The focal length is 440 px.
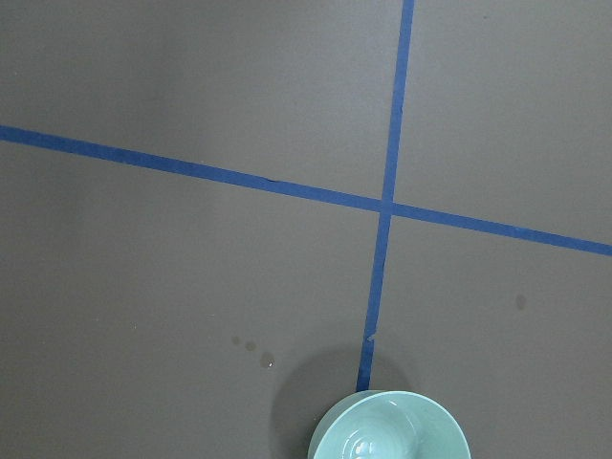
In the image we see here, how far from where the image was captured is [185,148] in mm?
327

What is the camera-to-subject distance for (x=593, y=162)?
40.8 centimetres

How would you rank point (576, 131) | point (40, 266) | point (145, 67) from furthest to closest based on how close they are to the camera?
point (576, 131) > point (145, 67) > point (40, 266)

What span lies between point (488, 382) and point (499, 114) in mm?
231

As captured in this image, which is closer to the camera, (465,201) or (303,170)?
(303,170)

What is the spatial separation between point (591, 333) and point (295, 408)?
0.901 feet

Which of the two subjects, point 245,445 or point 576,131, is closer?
point 245,445

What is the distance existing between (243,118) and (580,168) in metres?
0.308

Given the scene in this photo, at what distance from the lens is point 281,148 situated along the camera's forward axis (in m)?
0.343

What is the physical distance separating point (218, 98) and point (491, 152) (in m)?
0.234

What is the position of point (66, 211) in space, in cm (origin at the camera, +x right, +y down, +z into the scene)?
(-16.6, -1.4, 30.7)

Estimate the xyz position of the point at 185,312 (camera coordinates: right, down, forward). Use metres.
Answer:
(-0.087, 0.058, 0.320)

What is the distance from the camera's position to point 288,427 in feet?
1.090

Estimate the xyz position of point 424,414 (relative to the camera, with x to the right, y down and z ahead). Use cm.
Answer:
(8.8, 13.6, 32.9)

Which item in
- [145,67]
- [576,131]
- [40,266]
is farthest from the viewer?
[576,131]

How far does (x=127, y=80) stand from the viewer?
1.052ft

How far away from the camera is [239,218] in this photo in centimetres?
33.3

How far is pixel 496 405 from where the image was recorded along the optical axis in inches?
14.66

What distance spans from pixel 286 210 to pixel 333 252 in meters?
0.049

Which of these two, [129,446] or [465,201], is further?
[465,201]

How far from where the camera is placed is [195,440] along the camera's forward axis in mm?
317

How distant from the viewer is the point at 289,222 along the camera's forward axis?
0.341 m

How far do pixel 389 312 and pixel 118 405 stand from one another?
0.211 metres
